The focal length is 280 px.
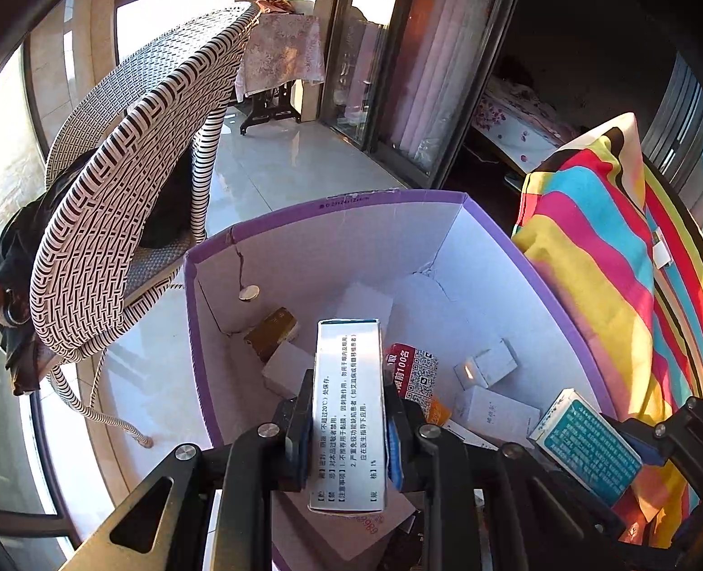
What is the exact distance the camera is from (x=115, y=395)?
52.0 centimetres

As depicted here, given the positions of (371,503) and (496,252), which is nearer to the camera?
(371,503)

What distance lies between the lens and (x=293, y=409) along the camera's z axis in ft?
0.294

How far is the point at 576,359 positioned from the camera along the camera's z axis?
160 millimetres

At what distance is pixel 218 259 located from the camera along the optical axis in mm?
162

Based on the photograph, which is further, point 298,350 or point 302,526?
point 298,350

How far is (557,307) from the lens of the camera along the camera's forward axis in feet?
0.565

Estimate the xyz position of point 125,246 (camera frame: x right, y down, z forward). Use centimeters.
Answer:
(-19.4, -3.8, 18.0)

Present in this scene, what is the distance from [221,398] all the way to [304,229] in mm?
123

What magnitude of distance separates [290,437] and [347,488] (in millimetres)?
25

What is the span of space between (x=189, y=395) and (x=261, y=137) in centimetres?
130.5

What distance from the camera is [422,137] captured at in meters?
1.131

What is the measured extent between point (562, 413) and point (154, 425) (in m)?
0.806

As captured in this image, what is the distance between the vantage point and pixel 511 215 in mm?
1261

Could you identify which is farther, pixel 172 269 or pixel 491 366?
pixel 172 269

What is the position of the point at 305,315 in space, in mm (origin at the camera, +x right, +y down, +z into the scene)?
(-41, 26, 243)

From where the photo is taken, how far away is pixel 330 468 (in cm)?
7.5

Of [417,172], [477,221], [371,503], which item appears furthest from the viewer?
[417,172]

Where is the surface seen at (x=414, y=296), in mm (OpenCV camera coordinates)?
(66, 11, 287)

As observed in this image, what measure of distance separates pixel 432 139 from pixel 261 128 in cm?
96.6

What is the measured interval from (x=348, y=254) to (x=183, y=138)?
186 mm

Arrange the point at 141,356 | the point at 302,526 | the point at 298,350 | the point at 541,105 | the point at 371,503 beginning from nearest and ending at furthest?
the point at 371,503
the point at 302,526
the point at 298,350
the point at 141,356
the point at 541,105

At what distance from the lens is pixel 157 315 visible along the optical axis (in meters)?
0.687
